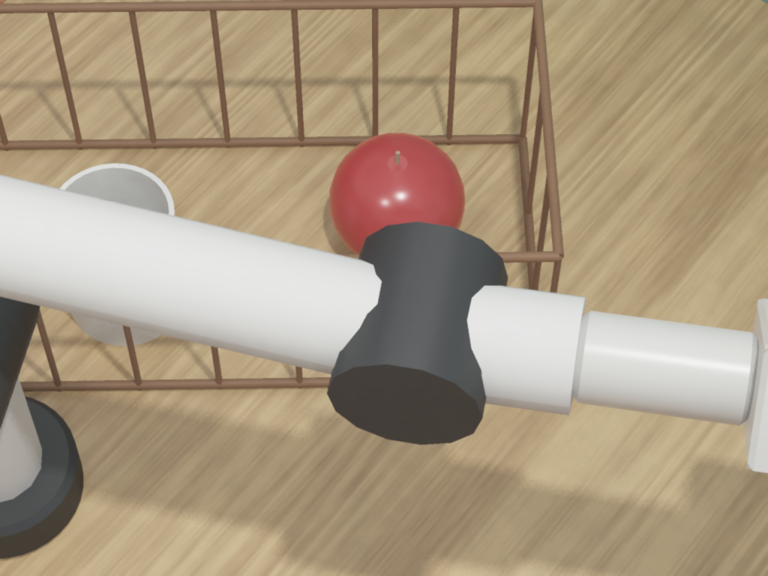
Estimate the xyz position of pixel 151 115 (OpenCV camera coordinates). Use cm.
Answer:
(-14.4, -10.7, 114.3)

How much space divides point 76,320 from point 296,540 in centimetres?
19.4

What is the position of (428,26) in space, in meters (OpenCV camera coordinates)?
(0.030, -0.174, 1.226)

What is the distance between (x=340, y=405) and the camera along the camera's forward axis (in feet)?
2.639

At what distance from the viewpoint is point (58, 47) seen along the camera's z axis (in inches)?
42.75

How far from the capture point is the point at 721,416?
78.5 cm

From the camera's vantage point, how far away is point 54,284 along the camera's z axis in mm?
790

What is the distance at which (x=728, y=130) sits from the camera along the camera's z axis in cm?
118.1

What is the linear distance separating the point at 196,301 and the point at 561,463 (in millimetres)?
334

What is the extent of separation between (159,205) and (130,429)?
0.131 m

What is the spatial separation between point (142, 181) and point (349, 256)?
0.162m

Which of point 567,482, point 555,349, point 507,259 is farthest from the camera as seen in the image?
point 567,482

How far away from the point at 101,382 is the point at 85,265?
11.64 inches

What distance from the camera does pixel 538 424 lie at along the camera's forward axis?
1.065m

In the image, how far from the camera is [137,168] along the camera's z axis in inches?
41.62

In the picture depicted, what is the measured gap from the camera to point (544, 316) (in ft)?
2.578

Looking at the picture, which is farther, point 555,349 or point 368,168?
point 368,168

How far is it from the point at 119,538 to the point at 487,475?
0.209m

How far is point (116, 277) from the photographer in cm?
78.7

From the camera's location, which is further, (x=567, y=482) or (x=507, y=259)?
(x=567, y=482)

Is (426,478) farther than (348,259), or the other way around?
(426,478)

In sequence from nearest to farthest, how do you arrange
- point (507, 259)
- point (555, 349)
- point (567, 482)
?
point (555, 349) → point (507, 259) → point (567, 482)

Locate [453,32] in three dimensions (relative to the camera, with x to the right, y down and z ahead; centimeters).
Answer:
(4.1, -15.0, 108.1)
